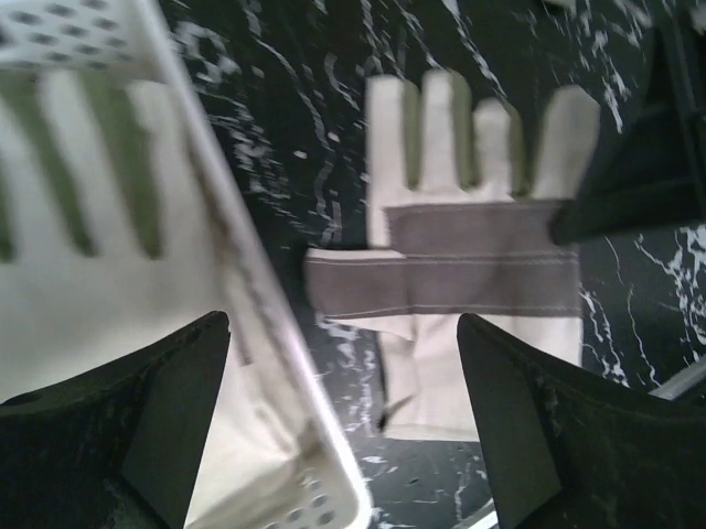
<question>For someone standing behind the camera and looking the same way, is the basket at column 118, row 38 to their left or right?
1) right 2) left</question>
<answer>2</answer>
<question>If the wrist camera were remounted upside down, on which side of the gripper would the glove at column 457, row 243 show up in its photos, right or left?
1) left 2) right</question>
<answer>1</answer>
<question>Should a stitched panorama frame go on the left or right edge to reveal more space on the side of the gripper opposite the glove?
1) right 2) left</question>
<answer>2</answer>
